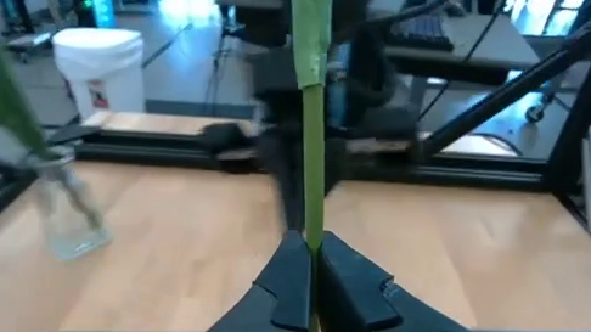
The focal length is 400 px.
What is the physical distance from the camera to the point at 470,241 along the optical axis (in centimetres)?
47.0

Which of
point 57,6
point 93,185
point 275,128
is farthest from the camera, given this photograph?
point 57,6

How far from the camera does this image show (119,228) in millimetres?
448

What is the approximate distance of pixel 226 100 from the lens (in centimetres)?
295.7

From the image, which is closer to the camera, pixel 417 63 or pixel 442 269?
pixel 442 269

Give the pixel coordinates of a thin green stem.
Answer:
(310, 111)

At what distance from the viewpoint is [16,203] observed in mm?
472

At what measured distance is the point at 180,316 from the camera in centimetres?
34.8

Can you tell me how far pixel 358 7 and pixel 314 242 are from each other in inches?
10.01

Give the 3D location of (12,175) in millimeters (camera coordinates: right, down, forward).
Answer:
(-367, 12, 486)

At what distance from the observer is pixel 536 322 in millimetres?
373

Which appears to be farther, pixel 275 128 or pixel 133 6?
pixel 133 6

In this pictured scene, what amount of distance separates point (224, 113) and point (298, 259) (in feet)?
8.968

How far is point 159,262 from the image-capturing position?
1.331ft

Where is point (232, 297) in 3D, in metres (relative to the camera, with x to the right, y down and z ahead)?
(-0.061, 0.127, 0.372)

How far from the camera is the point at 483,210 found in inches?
20.77

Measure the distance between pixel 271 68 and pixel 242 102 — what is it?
2.696 metres

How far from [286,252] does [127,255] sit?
0.374 m
